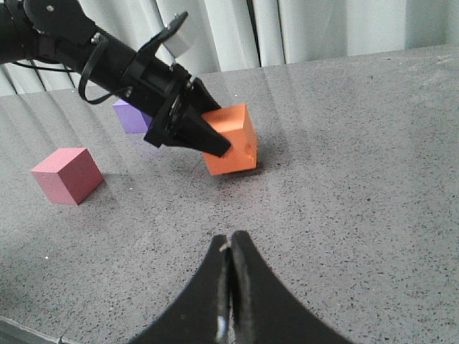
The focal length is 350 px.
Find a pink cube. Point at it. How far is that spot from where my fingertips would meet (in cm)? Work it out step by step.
Where the fingertips would meet: at (236, 260), depth ≈ 11.7 cm
Pink cube: at (67, 175), depth ≈ 47.7 cm
Forward = object depth - fingertip depth = 47.7 - 11.7 = 36.0 cm
Right of the fingertips ≈ -21.7 cm
Down from the fingertips ≈ -1.5 cm
Distance = √(forward² + right² + down²) = √(36.0² + (-21.7)² + (-1.5)²) = 42.1 cm
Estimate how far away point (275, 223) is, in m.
0.365
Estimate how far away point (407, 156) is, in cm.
39.7
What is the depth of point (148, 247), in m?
0.386
